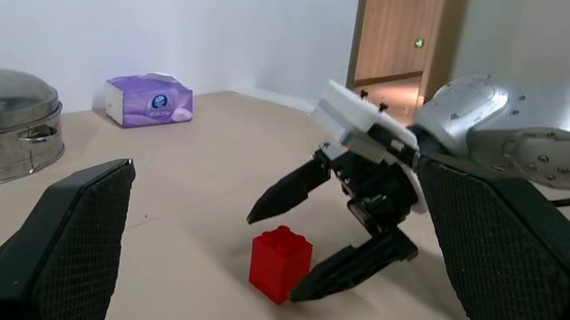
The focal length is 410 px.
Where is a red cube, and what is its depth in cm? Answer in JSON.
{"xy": [282, 253], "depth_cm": 27.1}
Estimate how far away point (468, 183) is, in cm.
7.9
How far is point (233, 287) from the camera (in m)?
0.292
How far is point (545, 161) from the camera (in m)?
0.245
